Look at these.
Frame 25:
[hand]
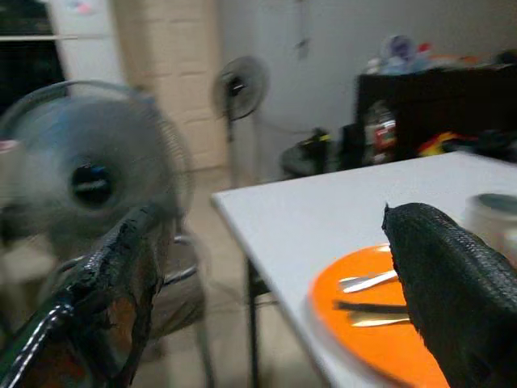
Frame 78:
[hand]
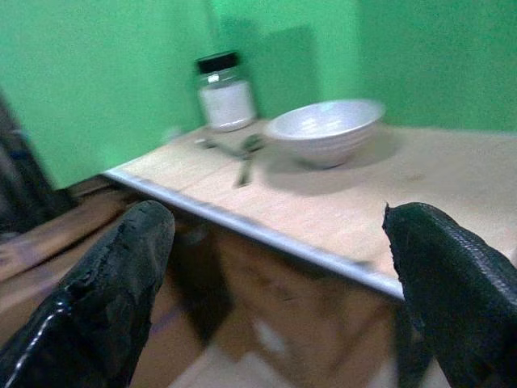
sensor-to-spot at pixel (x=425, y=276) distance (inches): 3.1
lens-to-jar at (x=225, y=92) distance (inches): 27.1
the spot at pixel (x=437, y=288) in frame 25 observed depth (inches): 2.9
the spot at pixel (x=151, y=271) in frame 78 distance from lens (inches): 3.2
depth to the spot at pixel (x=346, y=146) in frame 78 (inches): 16.1
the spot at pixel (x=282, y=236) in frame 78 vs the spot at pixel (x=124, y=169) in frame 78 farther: spot at pixel (x=124, y=169) in frame 78
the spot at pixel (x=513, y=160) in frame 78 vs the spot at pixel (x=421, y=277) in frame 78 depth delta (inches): 11.5
